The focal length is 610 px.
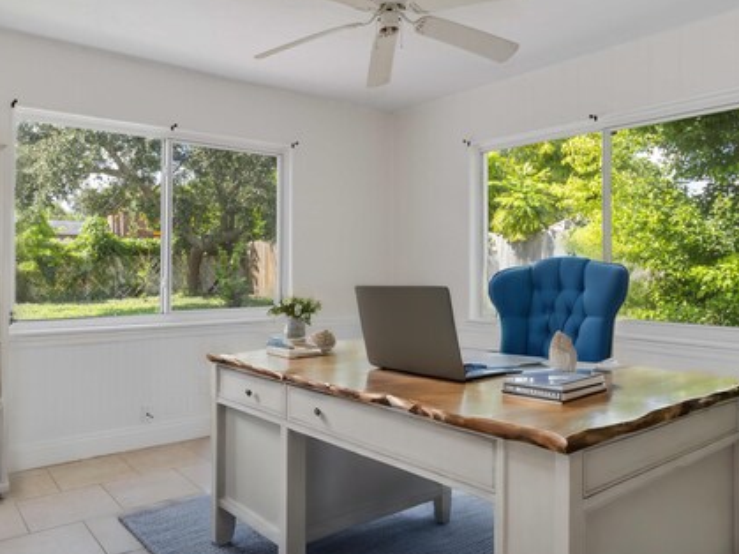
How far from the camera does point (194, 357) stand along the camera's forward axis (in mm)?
4037

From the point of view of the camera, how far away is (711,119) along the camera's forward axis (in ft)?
11.6

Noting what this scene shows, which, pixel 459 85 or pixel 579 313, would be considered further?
pixel 459 85

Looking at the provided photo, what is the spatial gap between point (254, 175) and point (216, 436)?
246cm

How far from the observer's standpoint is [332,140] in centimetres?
482

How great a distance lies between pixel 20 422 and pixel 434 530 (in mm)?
2356

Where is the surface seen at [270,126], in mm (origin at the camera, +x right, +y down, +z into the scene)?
(-732, -1105, 4432)

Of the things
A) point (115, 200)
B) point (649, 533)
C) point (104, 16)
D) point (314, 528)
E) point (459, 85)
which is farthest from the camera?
point (459, 85)

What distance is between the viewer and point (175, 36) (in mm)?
3337

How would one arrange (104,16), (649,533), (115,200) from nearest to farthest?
(649,533) → (104,16) → (115,200)

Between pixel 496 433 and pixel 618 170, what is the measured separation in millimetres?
2900

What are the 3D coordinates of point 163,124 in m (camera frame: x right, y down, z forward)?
(-1.35, -1.00, 3.86)

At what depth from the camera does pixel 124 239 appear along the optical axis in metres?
3.78

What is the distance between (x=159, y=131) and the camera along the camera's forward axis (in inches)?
153

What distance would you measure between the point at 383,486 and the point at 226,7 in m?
2.38

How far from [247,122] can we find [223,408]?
8.10ft

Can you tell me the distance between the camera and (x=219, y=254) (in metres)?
4.27

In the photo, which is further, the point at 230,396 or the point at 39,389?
the point at 39,389

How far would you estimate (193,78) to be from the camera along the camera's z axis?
13.1ft

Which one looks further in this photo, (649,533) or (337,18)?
(337,18)

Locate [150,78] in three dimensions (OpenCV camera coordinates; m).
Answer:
(-1.41, -1.27, 3.79)

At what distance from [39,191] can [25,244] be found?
12.9 inches

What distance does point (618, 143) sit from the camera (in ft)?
12.8
